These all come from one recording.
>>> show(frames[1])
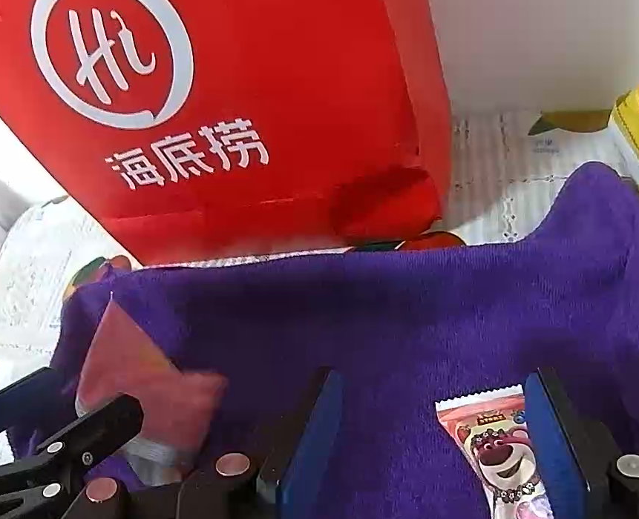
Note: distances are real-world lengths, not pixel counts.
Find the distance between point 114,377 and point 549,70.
303 millimeters

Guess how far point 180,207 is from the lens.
246 millimeters

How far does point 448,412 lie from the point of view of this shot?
172 millimeters

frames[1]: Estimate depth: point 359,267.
204 millimeters

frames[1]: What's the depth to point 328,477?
183 millimeters

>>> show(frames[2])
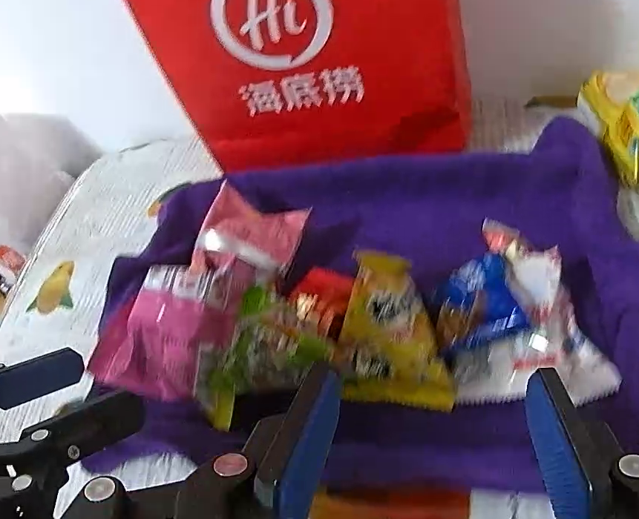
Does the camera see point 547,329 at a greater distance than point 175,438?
no

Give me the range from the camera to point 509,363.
213 millimeters

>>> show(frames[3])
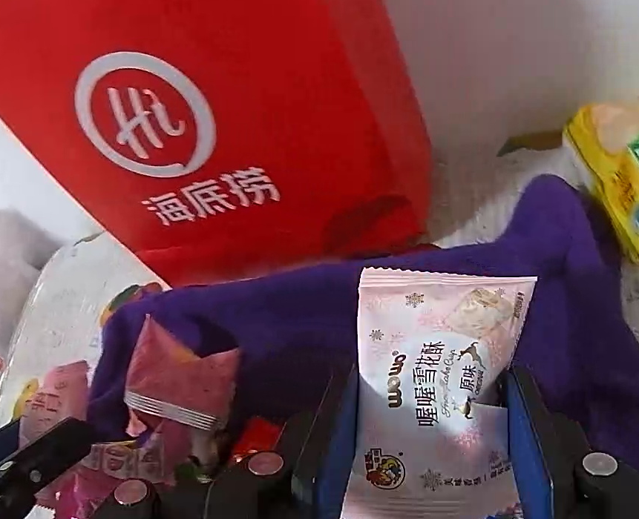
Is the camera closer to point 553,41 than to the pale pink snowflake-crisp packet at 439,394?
no

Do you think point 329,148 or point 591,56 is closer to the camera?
point 329,148

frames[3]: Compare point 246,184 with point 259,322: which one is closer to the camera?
point 246,184

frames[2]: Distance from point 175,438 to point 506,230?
244 millimeters

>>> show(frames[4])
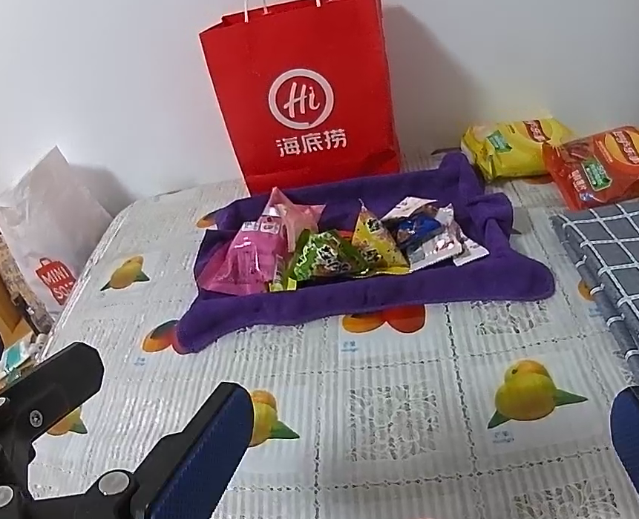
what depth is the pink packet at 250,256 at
503 millimeters

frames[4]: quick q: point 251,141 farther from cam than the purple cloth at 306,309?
yes

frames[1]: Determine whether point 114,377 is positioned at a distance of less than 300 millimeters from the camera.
yes

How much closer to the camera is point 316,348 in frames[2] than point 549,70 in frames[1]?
33 millimeters

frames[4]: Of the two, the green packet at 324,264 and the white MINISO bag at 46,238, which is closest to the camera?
the green packet

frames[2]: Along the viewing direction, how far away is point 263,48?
293 millimeters

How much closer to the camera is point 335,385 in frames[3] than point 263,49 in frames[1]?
42 millimeters

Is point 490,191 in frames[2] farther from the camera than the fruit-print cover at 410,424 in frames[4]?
no

